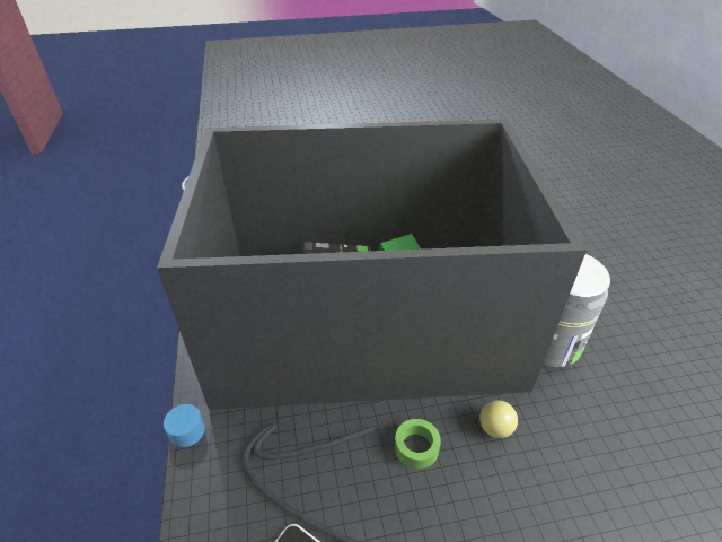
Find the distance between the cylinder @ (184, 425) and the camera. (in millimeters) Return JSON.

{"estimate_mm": 546}

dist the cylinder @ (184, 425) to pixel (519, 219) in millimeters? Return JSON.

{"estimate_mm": 439}

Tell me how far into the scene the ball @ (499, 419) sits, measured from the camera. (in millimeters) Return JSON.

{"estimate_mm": 537}

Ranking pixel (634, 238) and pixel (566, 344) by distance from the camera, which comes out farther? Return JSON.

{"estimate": "pixel (634, 238)"}

